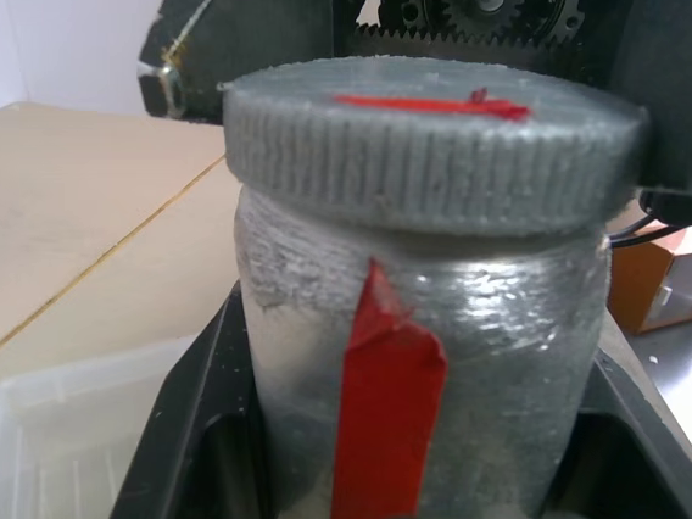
In this picture, how far from the camera is the spot at <46, 327>?
Roughly 0.286 m

Which of the jar at <430, 321> and the spot at <574, 11> is the camera farther from?
The spot at <574, 11>

Can you tell if the spot at <303, 381> is more than 0.04 m away from the camera?
Yes

How much distance separates the camera from the spot at <59, 282>?
Roughly 0.325 m

Roughly how far is the jar at <430, 321> from the spot at <574, 11> in the actual scene?
Roughly 0.079 m

